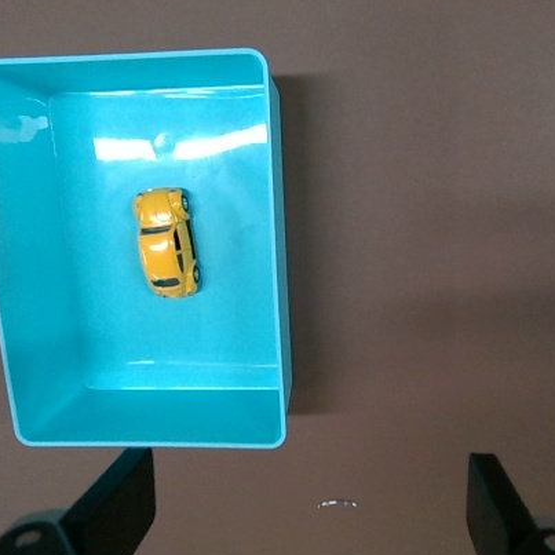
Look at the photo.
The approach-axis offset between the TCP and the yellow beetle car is 33.4 centimetres.
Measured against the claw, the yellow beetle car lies left.
